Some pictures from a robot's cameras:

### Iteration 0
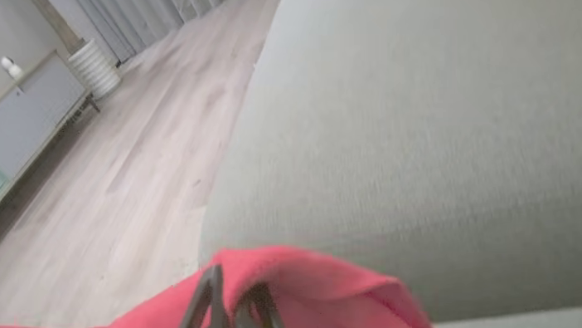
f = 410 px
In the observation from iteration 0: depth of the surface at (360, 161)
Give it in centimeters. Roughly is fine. 48 centimetres.
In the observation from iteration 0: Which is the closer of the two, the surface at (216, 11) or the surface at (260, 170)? The surface at (260, 170).

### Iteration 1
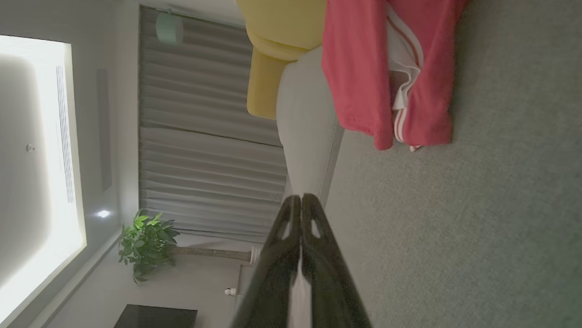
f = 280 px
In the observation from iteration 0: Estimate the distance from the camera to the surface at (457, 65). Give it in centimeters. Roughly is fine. 54 centimetres.
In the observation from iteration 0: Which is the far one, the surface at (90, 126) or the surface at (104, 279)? The surface at (90, 126).
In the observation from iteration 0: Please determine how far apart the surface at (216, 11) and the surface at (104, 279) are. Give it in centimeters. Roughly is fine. 267 centimetres.
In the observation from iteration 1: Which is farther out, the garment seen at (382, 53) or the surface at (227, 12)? The surface at (227, 12).
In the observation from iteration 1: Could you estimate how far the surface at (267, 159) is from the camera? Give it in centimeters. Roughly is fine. 410 centimetres.
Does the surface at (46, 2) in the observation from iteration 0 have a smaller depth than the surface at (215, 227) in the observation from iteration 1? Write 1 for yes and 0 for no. 1
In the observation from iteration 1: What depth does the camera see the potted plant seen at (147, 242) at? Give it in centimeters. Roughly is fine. 340 centimetres.
